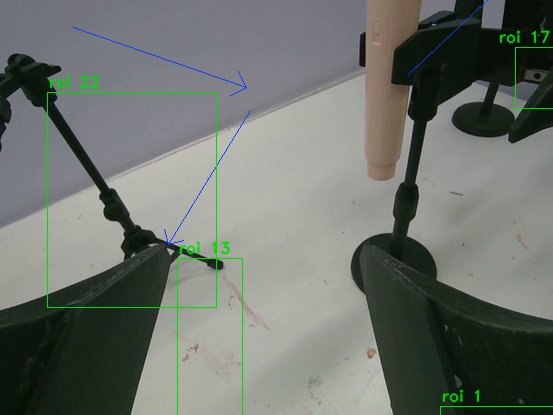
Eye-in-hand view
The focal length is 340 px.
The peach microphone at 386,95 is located 167 mm from the end effector's fingertips.
